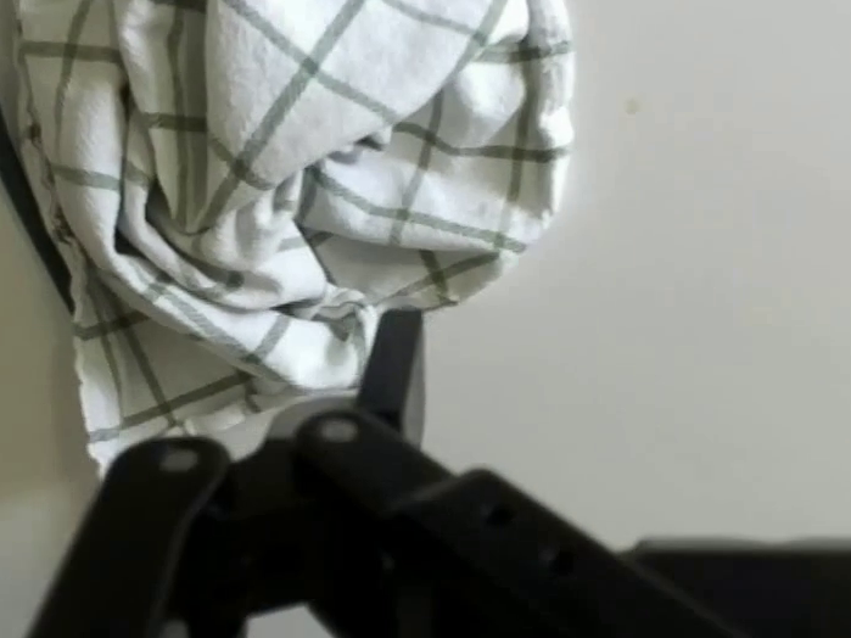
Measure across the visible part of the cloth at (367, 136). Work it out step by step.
Real size: about 21.0 cm
Edges: (18, 144), (570, 132)
Apparent size = sqrt((570 - 18)^2 + (144 - 132)^2) = 552 px
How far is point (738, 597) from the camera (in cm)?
9.0
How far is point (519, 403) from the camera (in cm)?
35.9
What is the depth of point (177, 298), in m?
0.330
